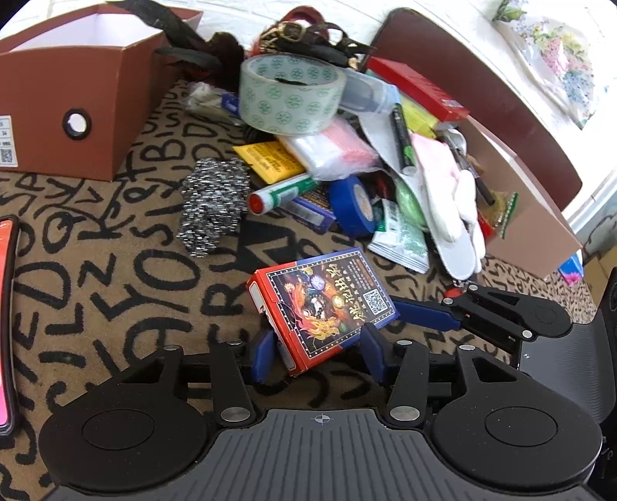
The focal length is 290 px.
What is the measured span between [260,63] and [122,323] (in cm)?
23.9

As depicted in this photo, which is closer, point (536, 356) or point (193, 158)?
point (536, 356)

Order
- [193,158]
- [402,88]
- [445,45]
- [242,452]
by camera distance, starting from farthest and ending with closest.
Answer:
[445,45] → [402,88] → [193,158] → [242,452]

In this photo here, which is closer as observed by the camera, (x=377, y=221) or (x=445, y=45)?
(x=377, y=221)

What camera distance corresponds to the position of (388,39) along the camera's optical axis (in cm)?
38.5

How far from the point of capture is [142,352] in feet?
0.407

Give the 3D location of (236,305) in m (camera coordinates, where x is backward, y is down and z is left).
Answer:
(-0.167, 0.026, 0.049)

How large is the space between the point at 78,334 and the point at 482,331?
0.806 ft

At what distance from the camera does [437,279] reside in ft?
0.932

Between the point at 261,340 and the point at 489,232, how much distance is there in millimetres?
332

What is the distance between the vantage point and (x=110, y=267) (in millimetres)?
139

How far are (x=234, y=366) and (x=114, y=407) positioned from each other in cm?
4.0

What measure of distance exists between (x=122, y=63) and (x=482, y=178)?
46.3 centimetres

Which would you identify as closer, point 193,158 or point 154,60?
point 154,60

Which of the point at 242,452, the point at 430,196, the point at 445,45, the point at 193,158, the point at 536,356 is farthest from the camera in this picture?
the point at 445,45

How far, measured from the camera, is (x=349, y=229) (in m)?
0.245

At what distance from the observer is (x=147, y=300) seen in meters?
0.141

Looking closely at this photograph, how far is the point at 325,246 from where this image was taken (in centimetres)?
23.5

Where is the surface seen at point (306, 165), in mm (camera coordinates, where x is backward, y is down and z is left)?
(-223, -78, 10)

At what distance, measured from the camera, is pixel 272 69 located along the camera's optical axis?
232 millimetres

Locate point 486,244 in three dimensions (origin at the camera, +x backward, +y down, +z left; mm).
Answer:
(-369, -24, -243)

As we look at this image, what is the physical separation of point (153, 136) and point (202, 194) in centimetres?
13.4

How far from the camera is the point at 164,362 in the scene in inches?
3.17
